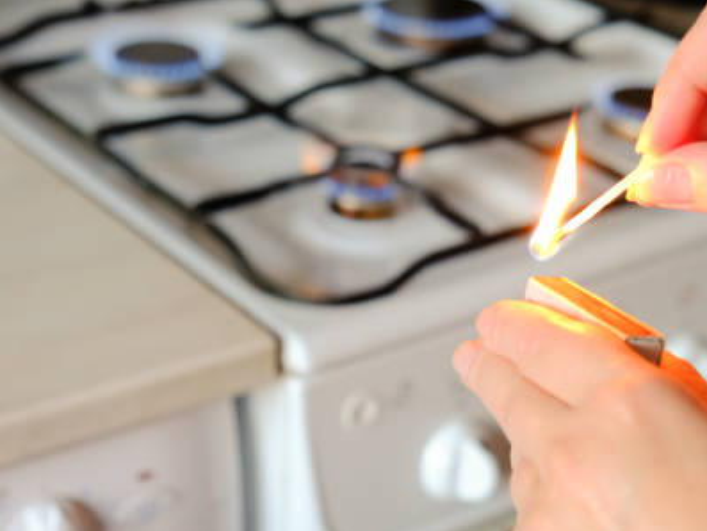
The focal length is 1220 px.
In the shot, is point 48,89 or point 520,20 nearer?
point 48,89

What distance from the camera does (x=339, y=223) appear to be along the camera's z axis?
0.79 m

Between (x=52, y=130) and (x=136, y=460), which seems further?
(x=52, y=130)

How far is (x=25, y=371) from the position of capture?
24.5 inches

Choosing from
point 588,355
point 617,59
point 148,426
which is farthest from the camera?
point 617,59

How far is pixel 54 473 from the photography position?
0.65 metres

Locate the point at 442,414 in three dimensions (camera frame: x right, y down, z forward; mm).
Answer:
(54, 90, 735)

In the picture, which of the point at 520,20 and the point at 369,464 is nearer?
the point at 369,464

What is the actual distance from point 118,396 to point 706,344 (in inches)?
17.0

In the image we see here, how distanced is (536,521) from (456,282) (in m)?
0.25

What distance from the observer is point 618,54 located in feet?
3.58

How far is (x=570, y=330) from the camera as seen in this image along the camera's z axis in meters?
0.49

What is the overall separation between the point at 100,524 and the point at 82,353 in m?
0.10

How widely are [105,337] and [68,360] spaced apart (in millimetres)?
27

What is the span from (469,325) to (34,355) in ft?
0.82

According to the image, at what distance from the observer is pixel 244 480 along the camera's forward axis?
74 centimetres

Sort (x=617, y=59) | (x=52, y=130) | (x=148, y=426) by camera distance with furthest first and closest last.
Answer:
(x=617, y=59) → (x=52, y=130) → (x=148, y=426)

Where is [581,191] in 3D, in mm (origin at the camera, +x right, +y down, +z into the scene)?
(157, -51, 833)

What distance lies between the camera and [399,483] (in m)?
0.74

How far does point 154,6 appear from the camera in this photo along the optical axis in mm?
1100

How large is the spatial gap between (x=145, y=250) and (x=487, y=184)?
0.25 metres

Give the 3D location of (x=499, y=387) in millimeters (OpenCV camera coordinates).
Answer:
(62, 52, 514)

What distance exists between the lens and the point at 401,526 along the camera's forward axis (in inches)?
29.7
